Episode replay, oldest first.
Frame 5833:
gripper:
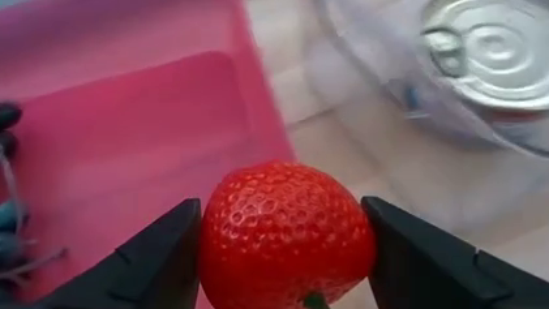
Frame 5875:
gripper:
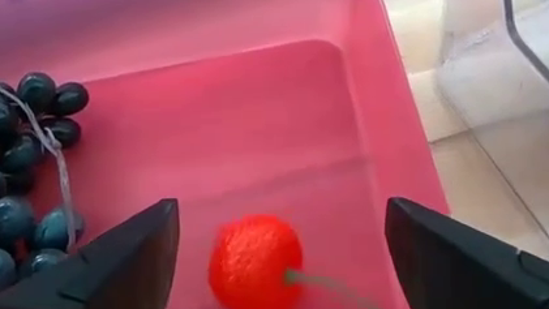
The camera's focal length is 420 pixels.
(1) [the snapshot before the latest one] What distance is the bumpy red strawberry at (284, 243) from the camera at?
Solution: Somewhere near 0.083 meters.
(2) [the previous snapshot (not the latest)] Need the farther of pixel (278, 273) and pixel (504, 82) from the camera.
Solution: Pixel (504, 82), I'd say.
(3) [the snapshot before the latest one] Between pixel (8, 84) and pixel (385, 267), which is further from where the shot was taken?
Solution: Pixel (8, 84) is further.
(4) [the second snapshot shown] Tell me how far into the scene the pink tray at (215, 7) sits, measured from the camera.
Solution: Roughly 0.216 meters from the viewpoint.
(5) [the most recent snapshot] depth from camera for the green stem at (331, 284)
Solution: Depth: 0.179 meters.
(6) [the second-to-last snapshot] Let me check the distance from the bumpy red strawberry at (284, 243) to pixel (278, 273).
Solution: About 0.006 meters, straight-line.
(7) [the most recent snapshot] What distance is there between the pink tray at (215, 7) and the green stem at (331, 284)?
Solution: Around 0.146 meters.
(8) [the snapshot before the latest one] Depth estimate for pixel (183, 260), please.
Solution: 0.080 meters from the camera.
